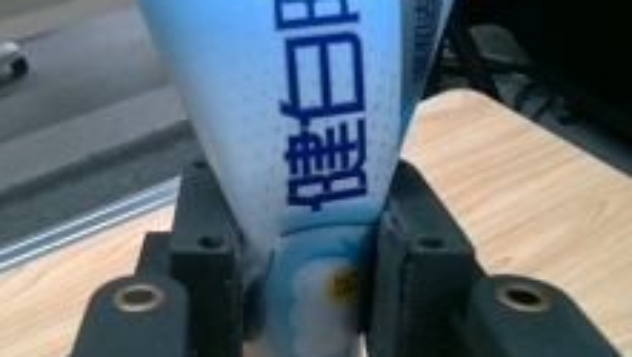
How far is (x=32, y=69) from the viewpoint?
2002 mm

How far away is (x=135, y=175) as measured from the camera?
1.55 meters

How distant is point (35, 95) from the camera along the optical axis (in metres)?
1.87

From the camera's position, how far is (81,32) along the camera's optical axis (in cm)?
220.7

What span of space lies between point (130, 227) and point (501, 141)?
1.036 ft

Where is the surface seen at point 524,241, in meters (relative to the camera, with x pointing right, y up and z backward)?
(0.142, -0.043, -0.454)

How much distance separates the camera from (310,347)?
8.3 centimetres

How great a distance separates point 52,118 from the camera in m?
1.76

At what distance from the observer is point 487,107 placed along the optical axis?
589mm

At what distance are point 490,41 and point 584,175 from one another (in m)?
1.48

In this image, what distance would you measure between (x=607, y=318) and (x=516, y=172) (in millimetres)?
143

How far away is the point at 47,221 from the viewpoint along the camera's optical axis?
142.1 cm

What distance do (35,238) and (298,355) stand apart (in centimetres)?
142.0

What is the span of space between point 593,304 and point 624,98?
1253 millimetres

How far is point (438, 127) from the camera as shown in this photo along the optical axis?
1.855 ft

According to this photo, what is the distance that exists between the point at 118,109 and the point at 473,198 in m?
1.50

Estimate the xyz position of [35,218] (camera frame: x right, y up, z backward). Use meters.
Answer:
(-0.677, -0.097, -1.426)

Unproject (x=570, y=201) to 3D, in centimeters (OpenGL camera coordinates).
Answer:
(18.5, -1.6, -48.5)
